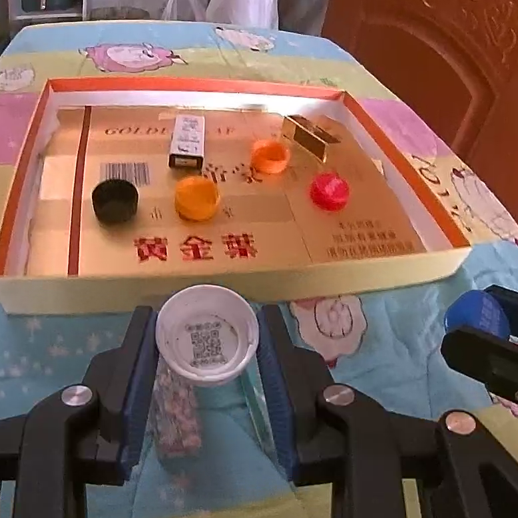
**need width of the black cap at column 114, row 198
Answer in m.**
0.029m

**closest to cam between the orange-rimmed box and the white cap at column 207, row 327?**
The white cap

